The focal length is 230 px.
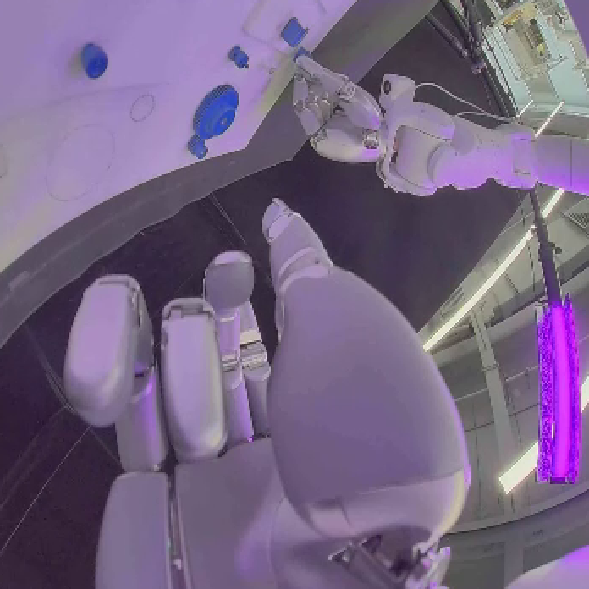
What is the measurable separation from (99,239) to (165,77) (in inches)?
7.26

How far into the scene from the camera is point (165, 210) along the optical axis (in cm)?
32.3

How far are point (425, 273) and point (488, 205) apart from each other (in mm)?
568

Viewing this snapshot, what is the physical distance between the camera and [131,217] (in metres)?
0.254

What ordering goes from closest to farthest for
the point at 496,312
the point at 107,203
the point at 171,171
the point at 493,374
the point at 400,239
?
the point at 107,203, the point at 171,171, the point at 400,239, the point at 493,374, the point at 496,312

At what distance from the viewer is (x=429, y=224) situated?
1.041 m

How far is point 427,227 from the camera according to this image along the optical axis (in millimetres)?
1047

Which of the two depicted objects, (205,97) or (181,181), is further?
(181,181)

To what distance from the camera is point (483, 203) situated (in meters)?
1.034

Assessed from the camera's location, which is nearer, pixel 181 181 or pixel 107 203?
pixel 107 203

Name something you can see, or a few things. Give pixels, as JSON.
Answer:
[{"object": "board", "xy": [48, 168]}]

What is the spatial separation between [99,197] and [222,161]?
241mm

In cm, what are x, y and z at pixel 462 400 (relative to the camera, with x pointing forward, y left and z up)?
(220.0, -204.2, -101.5)

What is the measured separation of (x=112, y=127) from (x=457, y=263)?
1.487 meters

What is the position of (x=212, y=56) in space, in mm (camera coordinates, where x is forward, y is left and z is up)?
(159, 75, 176)

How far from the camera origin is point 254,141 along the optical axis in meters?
0.410

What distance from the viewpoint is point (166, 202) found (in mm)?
309

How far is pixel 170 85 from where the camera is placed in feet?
0.488
